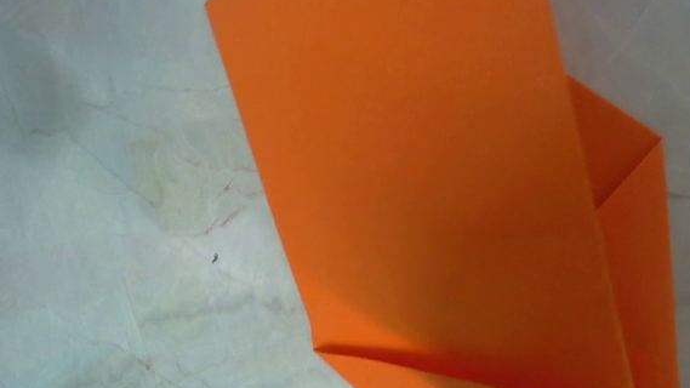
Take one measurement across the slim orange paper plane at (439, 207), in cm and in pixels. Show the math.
Actual size ≈ 9.9 cm
Opposite edges: (288, 256), (658, 138)
Size in the image = √((658 − 288)² + (256 − 138)²) = 388 px
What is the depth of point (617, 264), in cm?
9.4
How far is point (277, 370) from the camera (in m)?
0.159
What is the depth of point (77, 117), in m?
0.189
